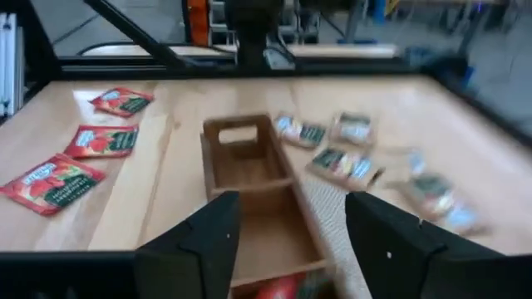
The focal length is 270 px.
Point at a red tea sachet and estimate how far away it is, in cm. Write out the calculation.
Pixel: (98, 141)
Opposite edges: (70, 142), (134, 141)
Span in the image = √((134 - 70)² + (142 - 141)²) = 64 px
Actual span ≈ 7.9 cm
Depth = focal length × actual span / span in the image = 270 × 7.9 / 64 = 33.3 cm
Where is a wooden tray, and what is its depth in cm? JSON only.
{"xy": [246, 166], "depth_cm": 29.1}
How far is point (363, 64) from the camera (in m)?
0.544
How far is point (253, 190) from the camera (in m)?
0.229
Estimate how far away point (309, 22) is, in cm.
195.3
